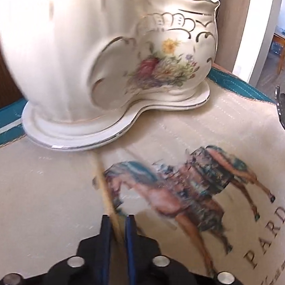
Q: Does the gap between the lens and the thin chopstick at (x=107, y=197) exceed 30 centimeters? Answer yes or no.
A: No.
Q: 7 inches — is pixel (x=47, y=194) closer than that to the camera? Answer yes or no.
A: Yes.
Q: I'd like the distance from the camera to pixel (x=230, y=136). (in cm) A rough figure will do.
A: 19 centimeters.
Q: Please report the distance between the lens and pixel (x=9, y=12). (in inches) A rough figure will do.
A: 3 inches.
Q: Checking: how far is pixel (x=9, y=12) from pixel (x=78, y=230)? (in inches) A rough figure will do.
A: 5 inches.
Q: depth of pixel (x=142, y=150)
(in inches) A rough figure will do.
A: 7 inches.
